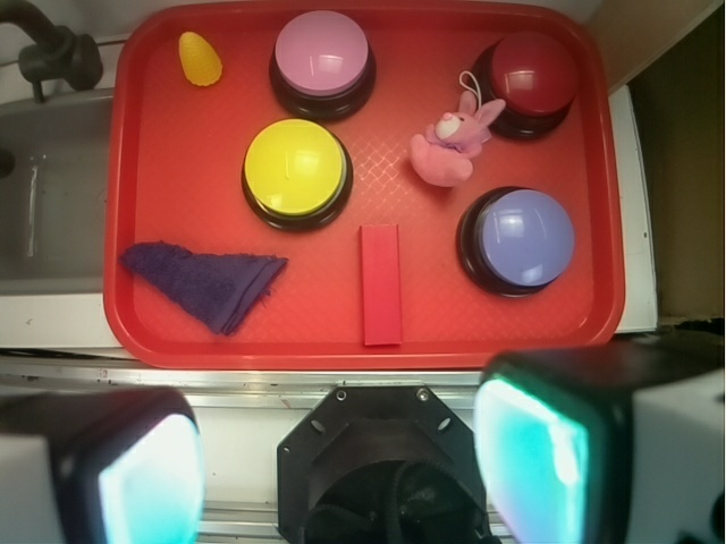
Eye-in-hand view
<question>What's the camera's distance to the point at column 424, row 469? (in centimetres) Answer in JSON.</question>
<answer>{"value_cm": 20.8}</answer>
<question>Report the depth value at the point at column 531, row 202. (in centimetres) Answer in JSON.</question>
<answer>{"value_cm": 25.7}</answer>
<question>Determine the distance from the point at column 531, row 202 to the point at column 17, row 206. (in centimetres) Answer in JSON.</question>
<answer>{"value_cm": 40.3}</answer>
